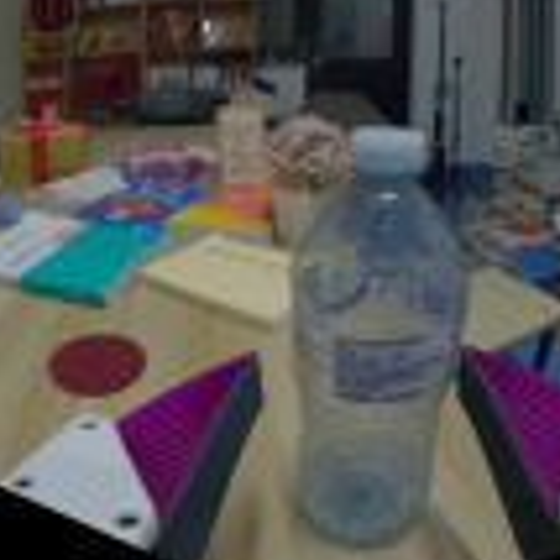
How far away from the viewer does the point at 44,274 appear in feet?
1.593

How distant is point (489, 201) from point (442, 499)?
235.4 centimetres

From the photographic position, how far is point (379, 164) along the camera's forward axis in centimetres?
13.9

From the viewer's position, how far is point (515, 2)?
9.977ft

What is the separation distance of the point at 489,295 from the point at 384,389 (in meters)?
1.020

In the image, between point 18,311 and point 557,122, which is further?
point 557,122

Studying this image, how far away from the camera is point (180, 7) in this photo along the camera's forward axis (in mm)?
2841

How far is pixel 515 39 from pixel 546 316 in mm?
3443

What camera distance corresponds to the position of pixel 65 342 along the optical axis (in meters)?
0.396

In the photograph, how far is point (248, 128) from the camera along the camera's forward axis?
0.828 metres

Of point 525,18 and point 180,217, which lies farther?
point 525,18

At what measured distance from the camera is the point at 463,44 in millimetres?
3323

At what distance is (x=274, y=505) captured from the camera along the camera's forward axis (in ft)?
0.814

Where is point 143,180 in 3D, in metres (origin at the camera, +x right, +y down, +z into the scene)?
(-0.264, -0.177, 0.833)

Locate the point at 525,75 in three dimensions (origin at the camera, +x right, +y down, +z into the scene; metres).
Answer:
(2.101, -1.703, 3.233)

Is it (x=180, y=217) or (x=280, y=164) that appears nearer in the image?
(x=280, y=164)

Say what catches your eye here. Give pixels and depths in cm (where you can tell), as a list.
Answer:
- clear plastic water bottle [379, 332]
- small red disc [96, 368]: 36.6 cm

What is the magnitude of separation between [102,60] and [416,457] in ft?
11.439
